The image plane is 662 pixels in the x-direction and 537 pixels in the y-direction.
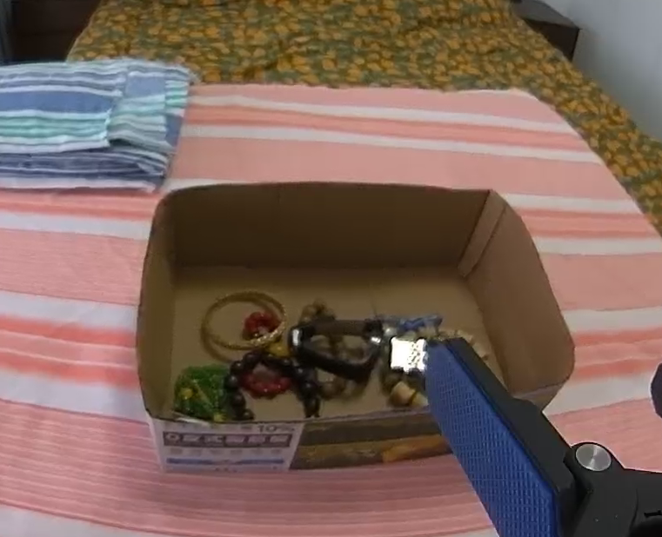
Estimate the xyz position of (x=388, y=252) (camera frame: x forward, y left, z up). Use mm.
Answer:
(492, -53, 14)

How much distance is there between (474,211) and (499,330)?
0.355 ft

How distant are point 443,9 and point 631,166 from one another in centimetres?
106.1

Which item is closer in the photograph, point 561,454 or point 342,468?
point 561,454

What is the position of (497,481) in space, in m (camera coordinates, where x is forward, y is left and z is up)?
(0.089, -0.032, -0.039)

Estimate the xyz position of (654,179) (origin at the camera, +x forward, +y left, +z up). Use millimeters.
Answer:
(1280, -912, 197)

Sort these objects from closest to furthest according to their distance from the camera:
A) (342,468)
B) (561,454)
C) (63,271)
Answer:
(561,454) → (342,468) → (63,271)

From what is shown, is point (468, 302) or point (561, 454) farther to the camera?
point (468, 302)

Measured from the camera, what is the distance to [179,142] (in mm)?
615

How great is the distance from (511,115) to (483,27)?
1.41m

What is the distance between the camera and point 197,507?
12.75 inches

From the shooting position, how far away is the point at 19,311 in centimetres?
40.0

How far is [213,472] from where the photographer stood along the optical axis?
34.4 centimetres

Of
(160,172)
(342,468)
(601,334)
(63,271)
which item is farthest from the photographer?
(160,172)

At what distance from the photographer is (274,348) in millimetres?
404

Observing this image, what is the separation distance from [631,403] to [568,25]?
247.1cm

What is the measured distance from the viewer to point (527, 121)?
0.78m

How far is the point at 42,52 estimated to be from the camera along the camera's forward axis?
203.3cm

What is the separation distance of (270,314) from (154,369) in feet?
0.41

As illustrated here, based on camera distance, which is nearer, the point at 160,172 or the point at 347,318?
the point at 347,318

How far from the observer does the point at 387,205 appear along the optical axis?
1.487 feet

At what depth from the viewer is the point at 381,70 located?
5.090ft

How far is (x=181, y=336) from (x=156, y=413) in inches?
4.70
